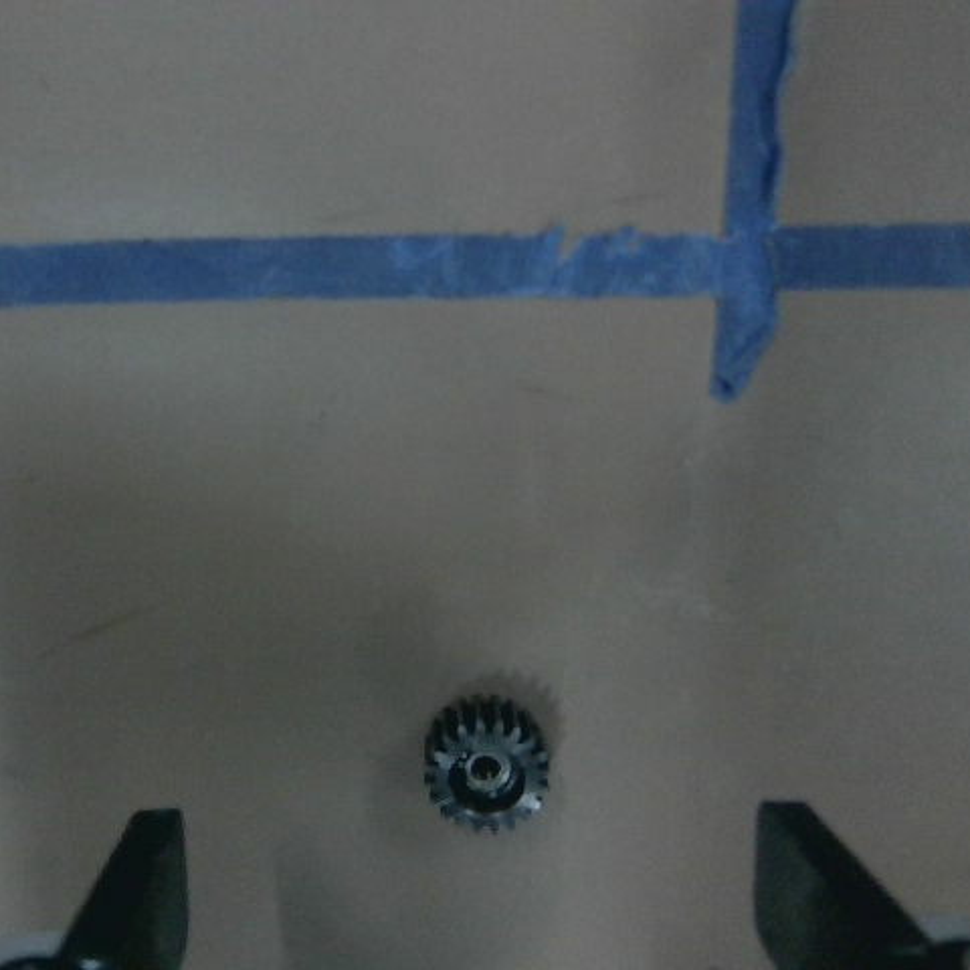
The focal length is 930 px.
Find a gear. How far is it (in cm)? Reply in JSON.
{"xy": [488, 756], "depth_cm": 16.5}
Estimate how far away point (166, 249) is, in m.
0.151
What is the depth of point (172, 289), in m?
0.153
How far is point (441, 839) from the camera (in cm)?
17.6
